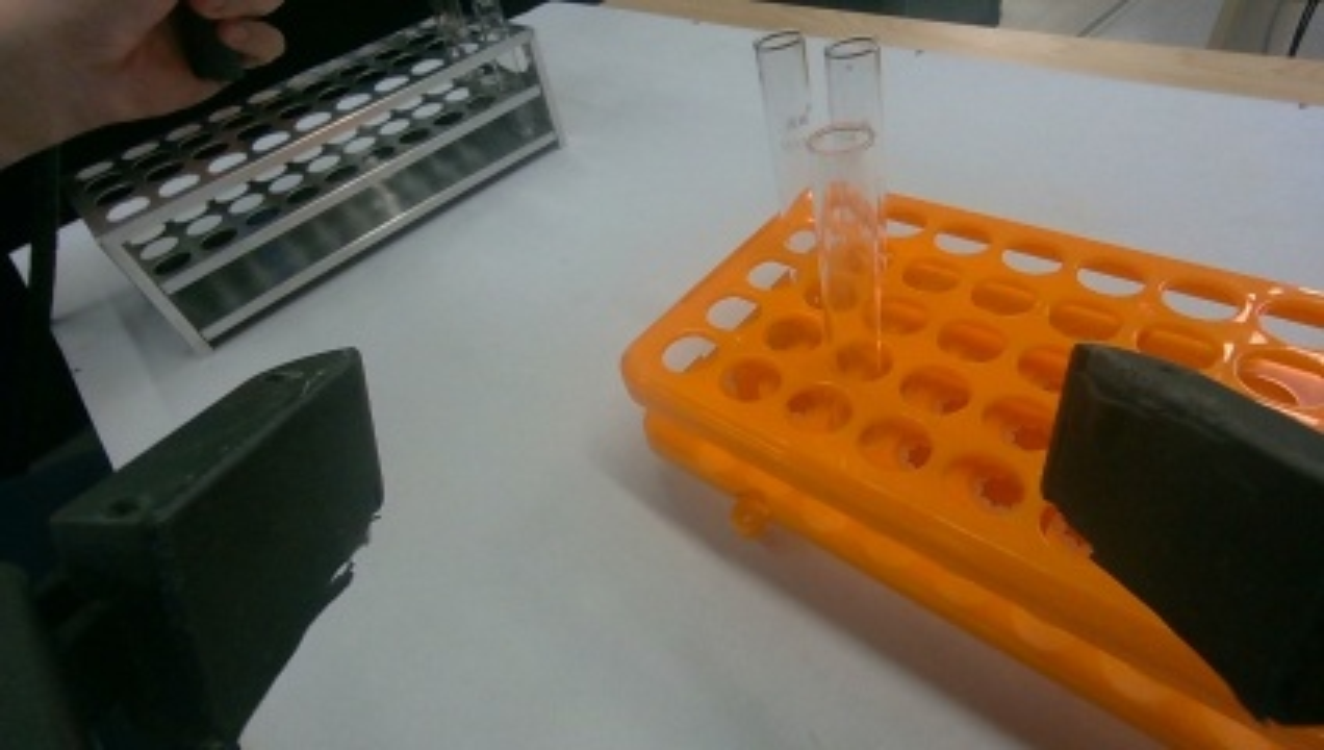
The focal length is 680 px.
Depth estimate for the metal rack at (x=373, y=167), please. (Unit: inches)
14.4 in
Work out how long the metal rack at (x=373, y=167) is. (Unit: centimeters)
23.9 cm
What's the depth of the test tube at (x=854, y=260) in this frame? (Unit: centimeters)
17.2 cm
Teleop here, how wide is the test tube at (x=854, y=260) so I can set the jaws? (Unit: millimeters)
15 mm
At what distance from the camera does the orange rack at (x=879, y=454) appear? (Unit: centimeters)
17.5 cm
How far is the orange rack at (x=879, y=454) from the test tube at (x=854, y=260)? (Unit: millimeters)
50 mm
